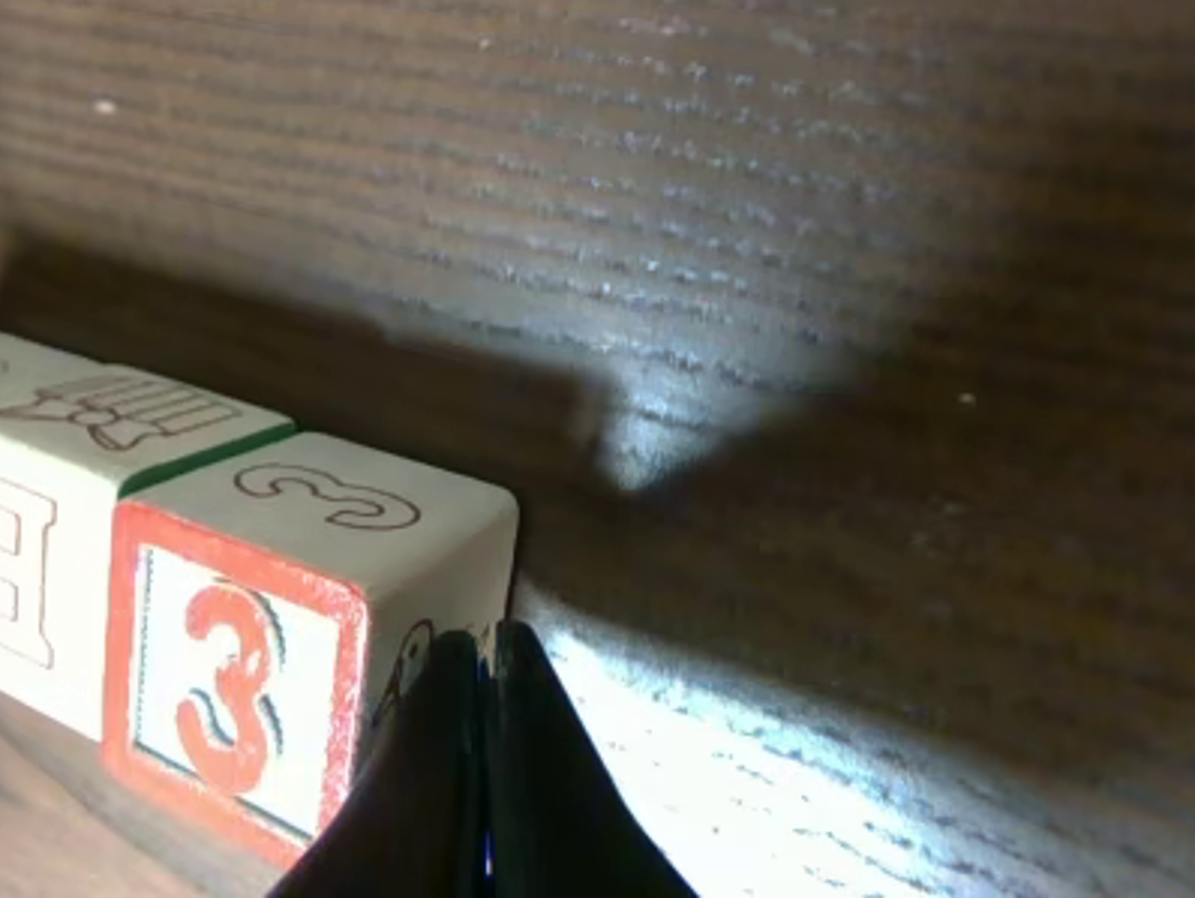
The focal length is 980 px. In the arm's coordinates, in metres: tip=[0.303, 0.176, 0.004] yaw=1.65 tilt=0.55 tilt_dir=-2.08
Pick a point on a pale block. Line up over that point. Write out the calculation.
Pale block: at (307, 554)
Spot straight below the gripper: (529, 646)
Error right in the image: about -0.010 m
Error up in the image: about 0.018 m
Image right, in the arm's axes = (cos(yaw), sin(yaw)) = (cos(1.65), sin(1.65)) = (-0.079, 0.997)
Image up, in the arm's axes = (-sin(yaw), cos(yaw)) = (-0.997, -0.079)
Move = error right * image right + error up * image up = -0.010 * (-0.079, 0.997) + 0.018 * (-0.997, -0.079) = (-0.017, -0.011) m
Goal = tip + move = (0.303, 0.176) + (-0.017, -0.011) = (0.286, 0.165) m
Length of the move = sqrt((-0.017)^2 + (-0.011)^2) = 0.02025 m
Lined up before the move (within 0.02 m)? 0.02025 >= 0.02, so no
